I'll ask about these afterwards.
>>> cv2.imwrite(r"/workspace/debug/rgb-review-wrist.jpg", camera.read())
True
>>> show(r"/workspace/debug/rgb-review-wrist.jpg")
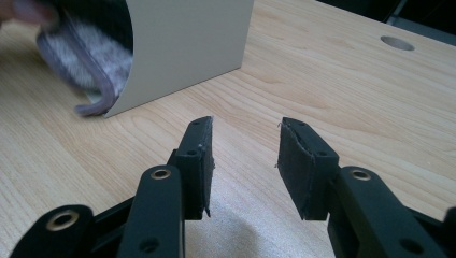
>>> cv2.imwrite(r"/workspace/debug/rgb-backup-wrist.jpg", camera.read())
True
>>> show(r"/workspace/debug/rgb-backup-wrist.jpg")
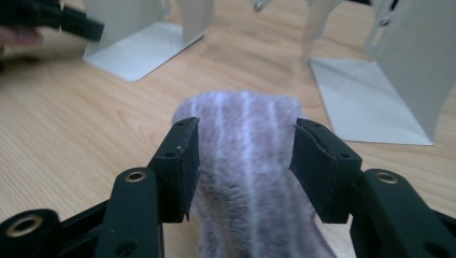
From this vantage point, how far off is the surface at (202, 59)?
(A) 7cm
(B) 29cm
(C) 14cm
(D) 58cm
(B) 29cm
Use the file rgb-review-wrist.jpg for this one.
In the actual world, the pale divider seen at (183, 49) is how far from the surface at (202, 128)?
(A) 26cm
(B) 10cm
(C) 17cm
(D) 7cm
(B) 10cm
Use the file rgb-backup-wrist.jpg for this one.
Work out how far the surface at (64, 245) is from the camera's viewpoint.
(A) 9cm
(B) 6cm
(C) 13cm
(B) 6cm
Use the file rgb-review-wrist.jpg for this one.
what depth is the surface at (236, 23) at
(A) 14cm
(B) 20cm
(B) 20cm
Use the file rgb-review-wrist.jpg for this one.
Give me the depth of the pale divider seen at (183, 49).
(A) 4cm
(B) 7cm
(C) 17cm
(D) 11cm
(C) 17cm
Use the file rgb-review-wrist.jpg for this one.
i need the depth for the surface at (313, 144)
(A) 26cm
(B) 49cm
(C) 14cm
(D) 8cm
(D) 8cm
